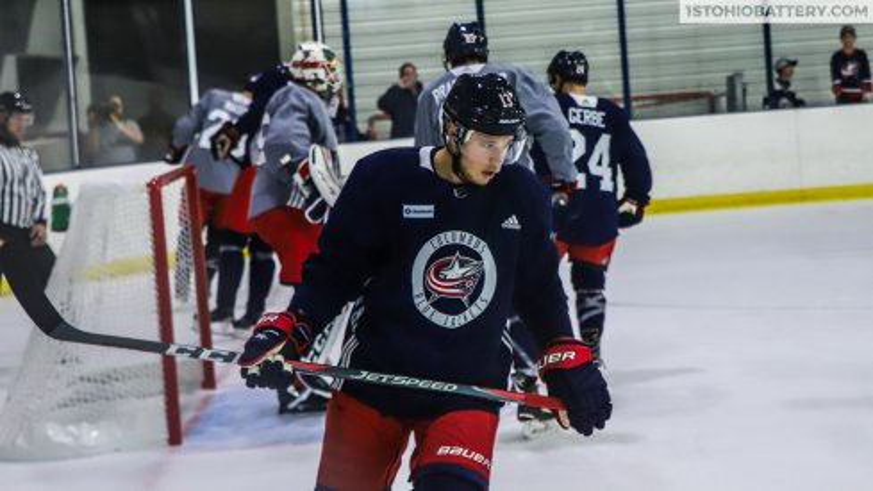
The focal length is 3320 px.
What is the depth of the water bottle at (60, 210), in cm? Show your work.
Edges: (62, 183), (59, 232)
Physical size ≈ 19.8 cm
Apparent size = √((62 − 59)² + (232 − 183)²) = 49 px
Distance = focal length × physical size / apparent size = 3320 × 19.8 / 49 = 1341.6 cm
